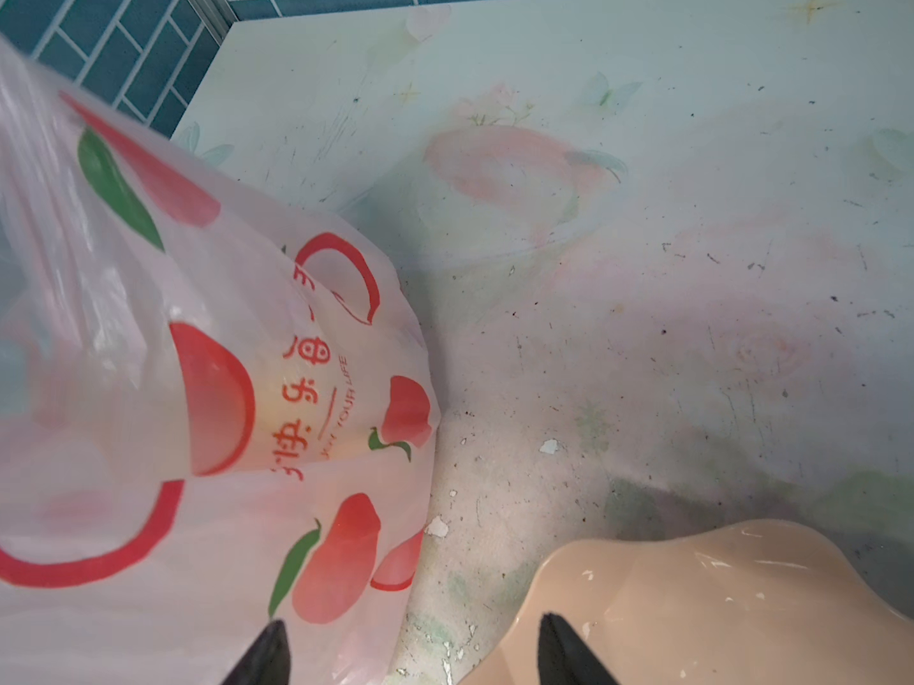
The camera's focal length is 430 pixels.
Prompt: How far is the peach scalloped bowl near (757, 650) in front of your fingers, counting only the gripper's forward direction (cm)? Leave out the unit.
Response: 7.7

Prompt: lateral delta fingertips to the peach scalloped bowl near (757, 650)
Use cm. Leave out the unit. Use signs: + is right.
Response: 18.0

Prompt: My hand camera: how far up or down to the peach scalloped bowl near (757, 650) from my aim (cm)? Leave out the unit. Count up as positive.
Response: -12.1

